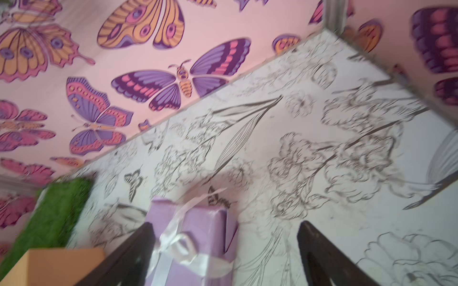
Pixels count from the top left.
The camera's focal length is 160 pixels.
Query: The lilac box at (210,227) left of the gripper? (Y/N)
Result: Y.
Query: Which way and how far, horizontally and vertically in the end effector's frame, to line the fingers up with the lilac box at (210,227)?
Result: Left: 19 mm; down: 96 mm.
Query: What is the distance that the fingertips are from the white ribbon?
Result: 154 mm.
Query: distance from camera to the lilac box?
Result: 204 mm.
